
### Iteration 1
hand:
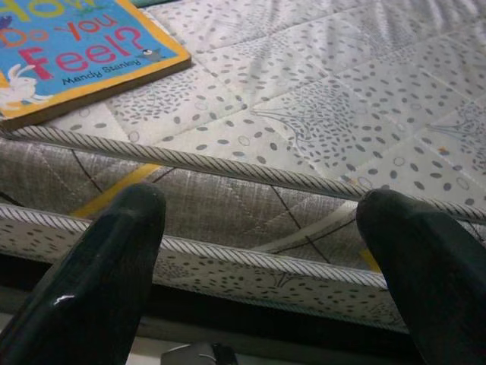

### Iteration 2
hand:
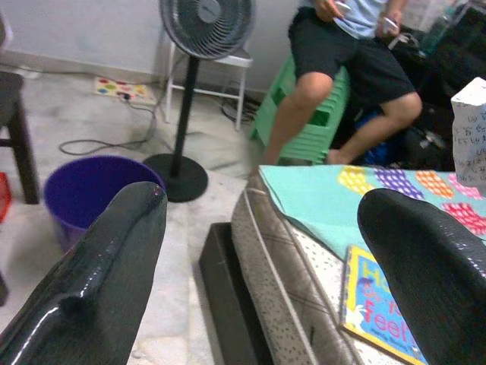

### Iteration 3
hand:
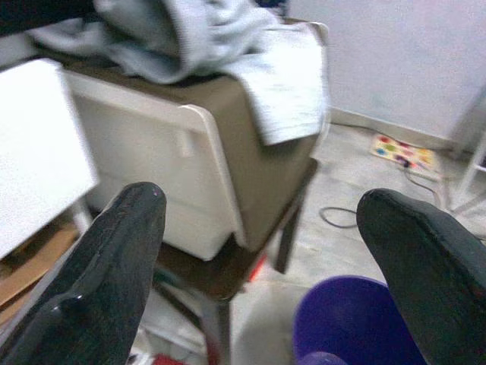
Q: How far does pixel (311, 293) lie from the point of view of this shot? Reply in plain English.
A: Relative to the camera, pixel (311, 293) sits at a depth of 0.592 m.
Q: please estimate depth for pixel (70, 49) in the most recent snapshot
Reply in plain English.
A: The camera sees pixel (70, 49) in the most recent snapshot at a depth of 0.300 m.
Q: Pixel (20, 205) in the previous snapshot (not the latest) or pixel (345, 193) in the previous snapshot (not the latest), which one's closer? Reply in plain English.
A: Of pixel (345, 193) in the previous snapshot (not the latest) and pixel (20, 205) in the previous snapshot (not the latest), nearest the camera position is pixel (345, 193) in the previous snapshot (not the latest).
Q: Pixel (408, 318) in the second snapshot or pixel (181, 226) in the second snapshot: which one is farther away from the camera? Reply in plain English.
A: Of pixel (408, 318) in the second snapshot and pixel (181, 226) in the second snapshot, the camera is farther from pixel (181, 226) in the second snapshot.
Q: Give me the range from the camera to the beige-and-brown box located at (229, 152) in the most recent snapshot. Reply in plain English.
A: The camera sees the beige-and-brown box located at (229, 152) in the most recent snapshot at a depth of 0.292 m.
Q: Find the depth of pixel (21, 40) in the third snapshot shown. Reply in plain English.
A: Pixel (21, 40) in the third snapshot shown lies at roughly 0.257 m from the camera.
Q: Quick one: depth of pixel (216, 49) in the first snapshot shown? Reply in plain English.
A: The camera sees pixel (216, 49) in the first snapshot shown at a depth of 0.331 m.
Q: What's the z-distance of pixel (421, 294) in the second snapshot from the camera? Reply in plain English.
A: The camera is separated from pixel (421, 294) in the second snapshot by 0.073 m.
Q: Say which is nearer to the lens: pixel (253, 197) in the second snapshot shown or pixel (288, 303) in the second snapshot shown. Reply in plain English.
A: Measured from the camera, the closer of pixel (253, 197) in the second snapshot shown and pixel (288, 303) in the second snapshot shown is pixel (288, 303) in the second snapshot shown.
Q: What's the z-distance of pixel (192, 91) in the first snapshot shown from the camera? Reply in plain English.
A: The z-distance from the camera to pixel (192, 91) in the first snapshot shown is 0.283 m.
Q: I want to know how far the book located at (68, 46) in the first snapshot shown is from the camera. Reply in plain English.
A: The image puts the book located at (68, 46) in the first snapshot shown at a depth of 0.284 m.
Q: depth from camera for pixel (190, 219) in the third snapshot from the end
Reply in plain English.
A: The distance between the camera and pixel (190, 219) in the third snapshot from the end comes out to 0.242 m.
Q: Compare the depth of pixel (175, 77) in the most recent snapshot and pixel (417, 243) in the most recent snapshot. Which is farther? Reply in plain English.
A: Measured from the camera, the farther of pixel (175, 77) in the most recent snapshot and pixel (417, 243) in the most recent snapshot is pixel (175, 77) in the most recent snapshot.
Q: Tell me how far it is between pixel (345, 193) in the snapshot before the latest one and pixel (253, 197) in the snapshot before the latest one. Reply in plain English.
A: The straight-line distance between pixel (345, 193) in the snapshot before the latest one and pixel (253, 197) in the snapshot before the latest one is 0.249 m.
